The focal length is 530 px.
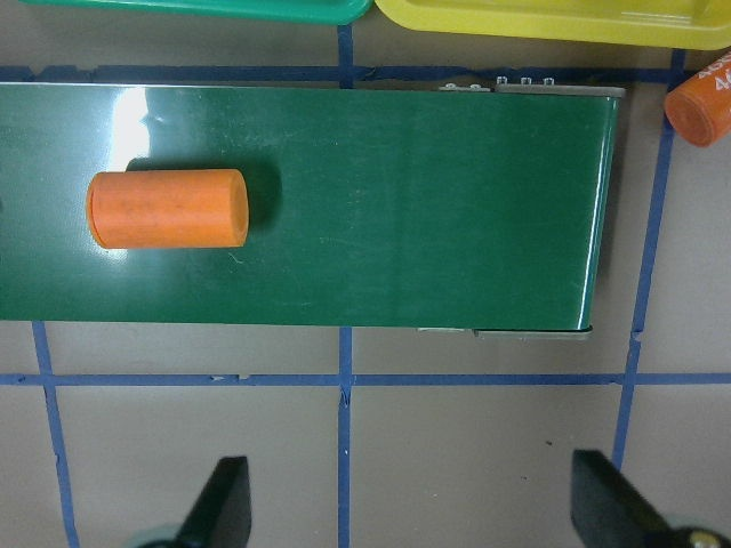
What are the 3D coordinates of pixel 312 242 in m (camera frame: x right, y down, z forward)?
(-0.036, -0.020, 0.340)

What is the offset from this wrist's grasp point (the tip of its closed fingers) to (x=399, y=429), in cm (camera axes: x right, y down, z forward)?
(1.5, 7.6, 29.6)

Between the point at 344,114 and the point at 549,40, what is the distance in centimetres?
16.8

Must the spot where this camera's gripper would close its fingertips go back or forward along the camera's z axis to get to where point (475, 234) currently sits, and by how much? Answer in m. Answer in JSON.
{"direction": "forward", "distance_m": 0.179}

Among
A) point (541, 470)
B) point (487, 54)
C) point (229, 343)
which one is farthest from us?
point (541, 470)

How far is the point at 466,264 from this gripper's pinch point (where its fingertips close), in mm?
202

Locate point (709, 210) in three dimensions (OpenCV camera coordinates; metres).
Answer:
(0.265, -0.049, 0.410)

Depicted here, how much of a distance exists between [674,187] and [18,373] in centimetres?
54.4

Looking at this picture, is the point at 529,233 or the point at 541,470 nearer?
the point at 529,233

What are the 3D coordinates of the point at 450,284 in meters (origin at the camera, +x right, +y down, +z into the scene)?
(0.054, 0.007, 0.347)

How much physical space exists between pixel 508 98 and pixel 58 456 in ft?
1.517

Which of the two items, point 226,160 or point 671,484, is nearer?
point 226,160

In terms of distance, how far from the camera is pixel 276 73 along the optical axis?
1.236 feet

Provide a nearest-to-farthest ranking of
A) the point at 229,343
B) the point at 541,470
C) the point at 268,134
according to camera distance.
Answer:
the point at 268,134
the point at 229,343
the point at 541,470

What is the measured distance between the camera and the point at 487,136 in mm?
323

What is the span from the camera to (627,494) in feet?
0.389

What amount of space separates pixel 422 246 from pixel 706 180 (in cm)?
23.8

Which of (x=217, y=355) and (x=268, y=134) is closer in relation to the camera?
(x=268, y=134)

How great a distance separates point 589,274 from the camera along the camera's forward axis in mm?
349

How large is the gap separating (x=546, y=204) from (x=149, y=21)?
296 millimetres

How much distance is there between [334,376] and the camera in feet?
1.448

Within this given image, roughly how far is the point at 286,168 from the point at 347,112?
51 mm

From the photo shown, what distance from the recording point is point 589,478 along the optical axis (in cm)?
13.3

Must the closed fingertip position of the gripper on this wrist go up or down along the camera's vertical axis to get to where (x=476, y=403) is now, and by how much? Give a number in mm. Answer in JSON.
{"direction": "down", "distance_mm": 52}

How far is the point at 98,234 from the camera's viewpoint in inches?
12.31

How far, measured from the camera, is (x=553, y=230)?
0.340 meters

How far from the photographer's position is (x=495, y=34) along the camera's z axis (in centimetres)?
34.8
